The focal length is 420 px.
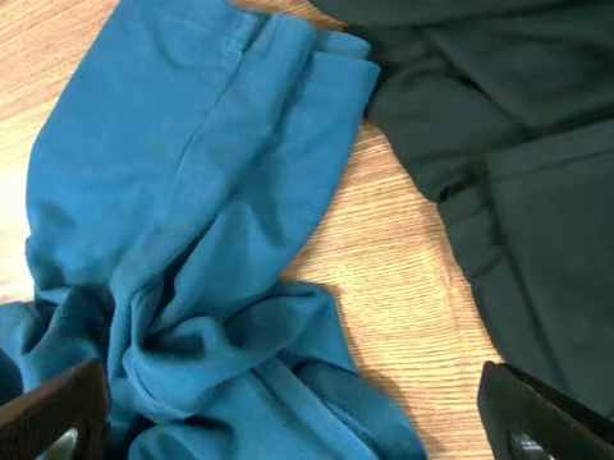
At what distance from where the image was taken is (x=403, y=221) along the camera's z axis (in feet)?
0.84

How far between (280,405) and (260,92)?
0.19m

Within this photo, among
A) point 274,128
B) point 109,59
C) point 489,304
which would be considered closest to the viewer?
point 489,304

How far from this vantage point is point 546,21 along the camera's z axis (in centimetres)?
20.2

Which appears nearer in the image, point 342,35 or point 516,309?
point 516,309

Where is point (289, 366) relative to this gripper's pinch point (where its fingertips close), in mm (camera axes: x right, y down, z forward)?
(-10, 54, 174)

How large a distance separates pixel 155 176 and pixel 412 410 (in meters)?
0.22

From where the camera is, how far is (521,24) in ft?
0.68

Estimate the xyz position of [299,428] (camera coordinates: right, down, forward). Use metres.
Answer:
(-0.004, 0.120, 0.250)

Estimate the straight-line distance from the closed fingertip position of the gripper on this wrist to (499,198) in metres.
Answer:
0.16

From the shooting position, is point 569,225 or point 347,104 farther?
point 347,104

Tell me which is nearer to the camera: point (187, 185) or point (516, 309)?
point (516, 309)

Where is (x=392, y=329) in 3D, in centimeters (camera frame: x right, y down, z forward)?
(5.3, 6.2, 25.9)

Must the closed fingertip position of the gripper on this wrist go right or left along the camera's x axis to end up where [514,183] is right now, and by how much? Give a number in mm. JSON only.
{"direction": "right", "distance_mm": 104}

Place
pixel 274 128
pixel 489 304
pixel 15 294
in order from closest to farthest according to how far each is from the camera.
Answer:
pixel 489 304, pixel 274 128, pixel 15 294

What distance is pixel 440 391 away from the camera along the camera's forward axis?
251 mm

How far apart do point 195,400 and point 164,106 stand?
0.19 metres

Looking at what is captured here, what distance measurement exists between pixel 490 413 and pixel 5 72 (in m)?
0.43

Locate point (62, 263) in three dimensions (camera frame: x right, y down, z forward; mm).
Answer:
(-181, 25, 303)

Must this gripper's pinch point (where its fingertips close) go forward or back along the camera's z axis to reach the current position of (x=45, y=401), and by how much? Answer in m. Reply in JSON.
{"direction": "back", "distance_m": 0.024}

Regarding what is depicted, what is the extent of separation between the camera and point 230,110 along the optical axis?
0.827 ft

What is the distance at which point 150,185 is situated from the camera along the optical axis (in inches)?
10.89

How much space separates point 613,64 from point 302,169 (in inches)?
6.48

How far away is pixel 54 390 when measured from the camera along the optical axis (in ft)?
0.24

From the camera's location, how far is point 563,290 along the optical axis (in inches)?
8.12

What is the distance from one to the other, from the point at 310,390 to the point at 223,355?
0.06 m

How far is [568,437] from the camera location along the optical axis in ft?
0.22
